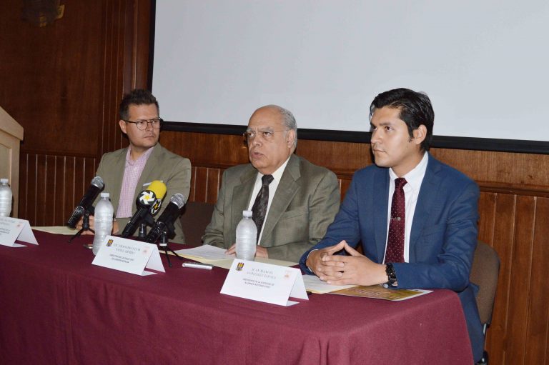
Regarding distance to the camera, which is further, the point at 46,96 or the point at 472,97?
the point at 46,96

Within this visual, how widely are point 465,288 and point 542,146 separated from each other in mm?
1113

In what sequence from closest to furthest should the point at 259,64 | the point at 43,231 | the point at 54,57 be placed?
the point at 43,231, the point at 259,64, the point at 54,57

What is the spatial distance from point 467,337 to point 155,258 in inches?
44.0

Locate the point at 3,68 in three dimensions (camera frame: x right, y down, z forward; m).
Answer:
(-2.49, -1.05, 5.83)

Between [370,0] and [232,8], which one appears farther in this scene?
[232,8]

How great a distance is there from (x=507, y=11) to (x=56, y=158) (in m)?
3.94

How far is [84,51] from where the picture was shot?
17.2ft

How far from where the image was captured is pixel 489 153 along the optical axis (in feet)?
11.0

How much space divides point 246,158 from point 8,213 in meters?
1.64

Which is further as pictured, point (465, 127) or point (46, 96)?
point (46, 96)

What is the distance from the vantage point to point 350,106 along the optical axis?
3779 millimetres

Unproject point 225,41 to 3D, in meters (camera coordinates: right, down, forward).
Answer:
(-0.34, -0.98, 4.40)

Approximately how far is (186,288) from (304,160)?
1.42 meters

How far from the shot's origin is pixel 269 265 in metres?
1.93

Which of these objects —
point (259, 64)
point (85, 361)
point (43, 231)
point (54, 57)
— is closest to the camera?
point (85, 361)

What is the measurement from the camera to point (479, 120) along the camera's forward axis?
3.34m

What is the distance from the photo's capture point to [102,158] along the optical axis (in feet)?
13.3

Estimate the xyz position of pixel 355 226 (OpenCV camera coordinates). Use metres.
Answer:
(0.36, 0.20, 2.82)

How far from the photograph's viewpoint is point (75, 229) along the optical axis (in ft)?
10.9

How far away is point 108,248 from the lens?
2416 millimetres

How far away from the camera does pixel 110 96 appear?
504 cm

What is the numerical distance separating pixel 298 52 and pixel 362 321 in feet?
8.47
